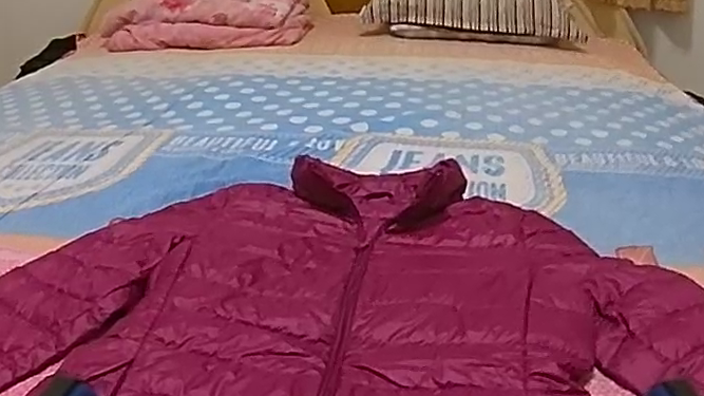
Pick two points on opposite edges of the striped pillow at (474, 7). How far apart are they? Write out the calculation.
True size ≈ 57.8 cm
Edges: (369, 1), (575, 13)
Size in pixels = √((575 − 369)² + (13 − 1)²) = 206 px
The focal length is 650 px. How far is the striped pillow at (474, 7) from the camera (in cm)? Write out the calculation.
Distance from the camera = focal length × true size / size in pixels = 650 × 57.8 / 206 = 182.4 cm
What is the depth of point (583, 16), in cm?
198.3
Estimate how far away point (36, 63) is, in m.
2.054
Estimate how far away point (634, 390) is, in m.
0.457
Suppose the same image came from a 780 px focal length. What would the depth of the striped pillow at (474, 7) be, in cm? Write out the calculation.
Distance from the camera = focal length × true size / size in pixels = 780 × 57.8 / 206 = 218.9 cm
